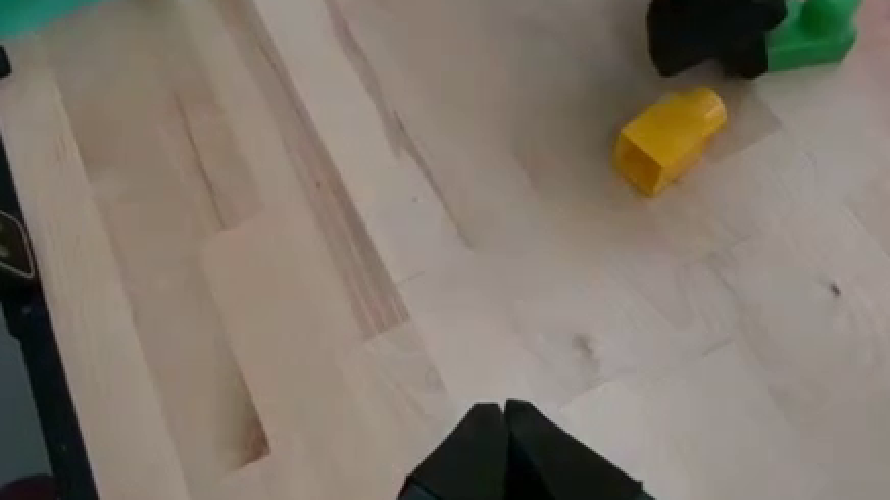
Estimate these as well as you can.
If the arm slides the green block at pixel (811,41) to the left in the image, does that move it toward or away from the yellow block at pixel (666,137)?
Toward
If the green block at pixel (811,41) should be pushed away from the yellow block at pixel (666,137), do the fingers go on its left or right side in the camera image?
Left
